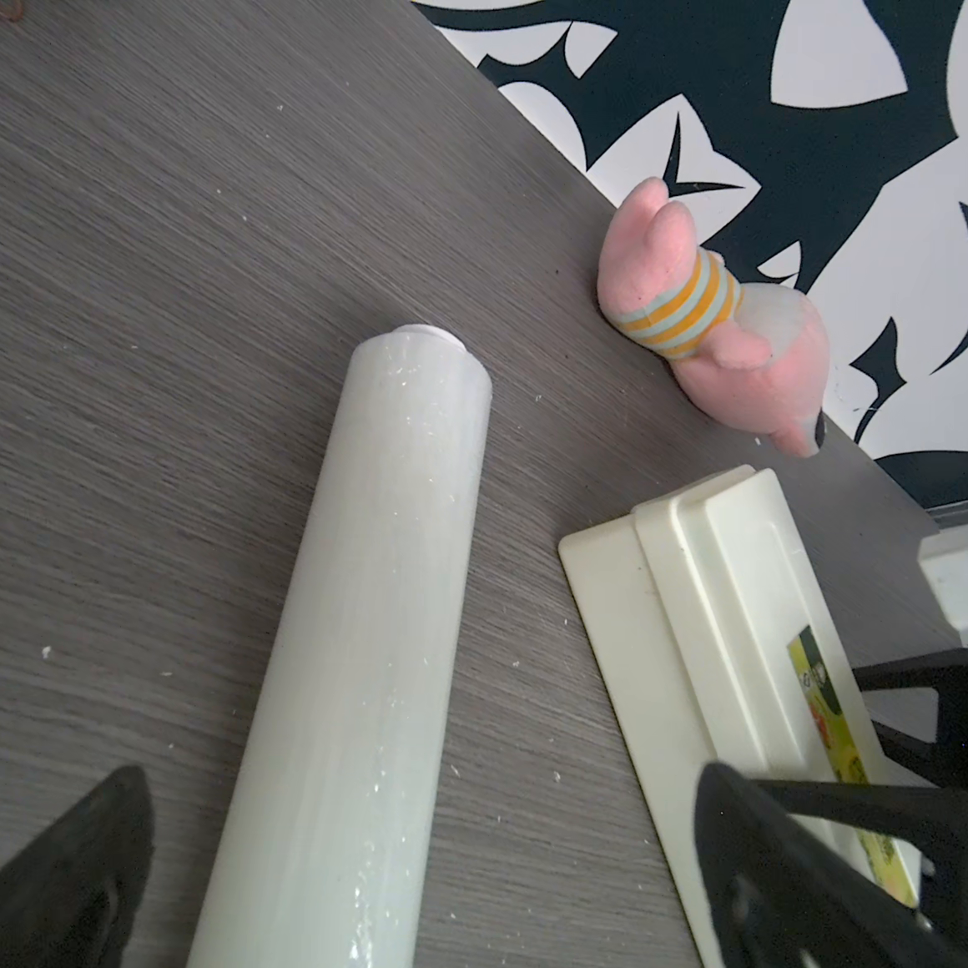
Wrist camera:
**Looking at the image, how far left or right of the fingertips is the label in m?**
right: 0.212 metres

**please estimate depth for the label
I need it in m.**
0.250 metres

